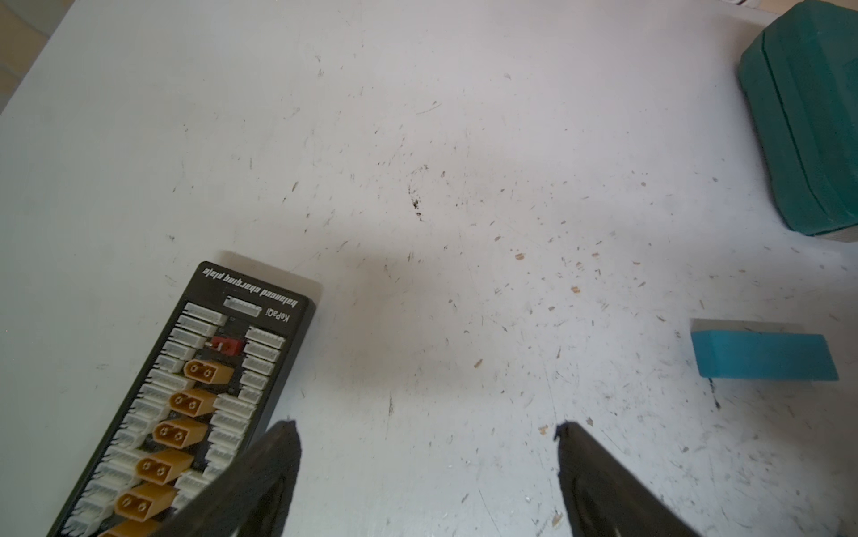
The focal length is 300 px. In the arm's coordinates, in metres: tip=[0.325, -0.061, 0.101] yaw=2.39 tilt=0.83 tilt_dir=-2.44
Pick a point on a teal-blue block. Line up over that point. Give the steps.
Teal-blue block: pixel (734, 355)
Spot straight below the gripper: (407, 410)
Error right in the picture ≈ 0.218 m
Error up in the picture ≈ 0.032 m
Picture right, in the arm's axes = (cos(yaw), sin(yaw)) = (cos(2.39), sin(2.39)) = (-0.731, 0.683)
Picture up, in the arm's axes = (-sin(yaw), cos(yaw)) = (-0.683, -0.731)
Move = error right × picture right + error up × picture up = 0.218 × (-0.731, 0.683) + 0.032 × (-0.683, -0.731) = (-0.181, 0.126) m
Target = tip + move = (0.325, -0.061) + (-0.181, 0.126) = (0.144, 0.065) m
Distance to move = √((-0.181)² + 0.126²) = 0.221 m
Lined up before the move (within 0.02 m)? 0.221 ≥ 0.02, so no
